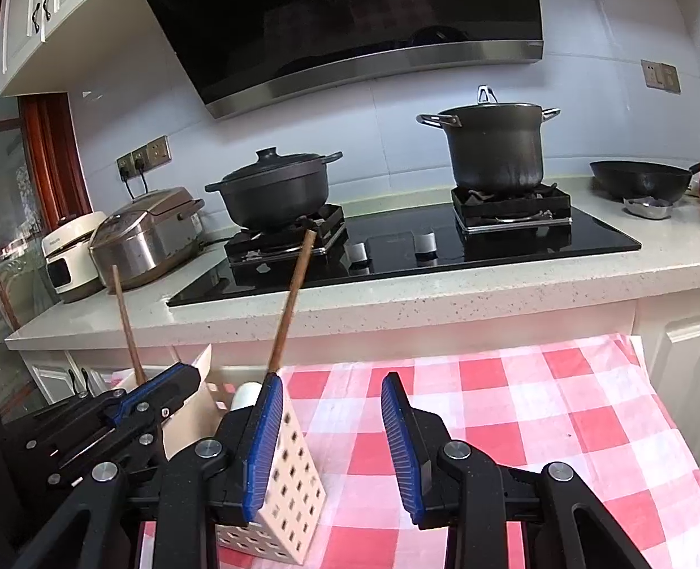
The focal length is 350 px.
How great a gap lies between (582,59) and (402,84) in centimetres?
56.4

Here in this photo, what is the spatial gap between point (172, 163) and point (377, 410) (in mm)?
1043

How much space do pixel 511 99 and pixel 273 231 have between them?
0.73 meters

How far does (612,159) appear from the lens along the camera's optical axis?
2.535 feet

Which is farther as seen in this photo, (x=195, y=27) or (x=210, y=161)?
(x=210, y=161)

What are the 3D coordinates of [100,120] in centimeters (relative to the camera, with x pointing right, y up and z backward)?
(-93.8, 64.6, -97.2)

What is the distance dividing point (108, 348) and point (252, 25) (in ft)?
2.59

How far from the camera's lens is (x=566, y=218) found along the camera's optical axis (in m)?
0.53

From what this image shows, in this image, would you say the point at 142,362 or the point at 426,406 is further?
the point at 142,362

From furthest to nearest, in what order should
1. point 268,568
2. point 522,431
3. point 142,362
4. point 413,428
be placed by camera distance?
point 142,362 → point 522,431 → point 268,568 → point 413,428

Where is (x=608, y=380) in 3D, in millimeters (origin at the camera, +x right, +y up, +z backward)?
(300, -105, -310)

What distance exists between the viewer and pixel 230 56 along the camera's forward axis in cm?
70.0

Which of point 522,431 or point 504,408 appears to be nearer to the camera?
point 522,431

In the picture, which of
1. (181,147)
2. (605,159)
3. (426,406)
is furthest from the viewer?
(181,147)

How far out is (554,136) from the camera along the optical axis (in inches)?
31.32

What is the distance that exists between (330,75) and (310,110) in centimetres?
14.8

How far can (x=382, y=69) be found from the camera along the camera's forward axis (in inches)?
29.16

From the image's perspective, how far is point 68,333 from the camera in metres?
0.57

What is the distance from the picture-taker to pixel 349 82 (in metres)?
0.84

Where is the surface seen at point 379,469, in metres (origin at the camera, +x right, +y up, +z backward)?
(0.029, -0.171, -0.292)

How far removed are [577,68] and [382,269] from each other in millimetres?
879

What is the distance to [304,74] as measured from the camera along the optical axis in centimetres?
75.4

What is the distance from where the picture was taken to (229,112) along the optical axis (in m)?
0.84
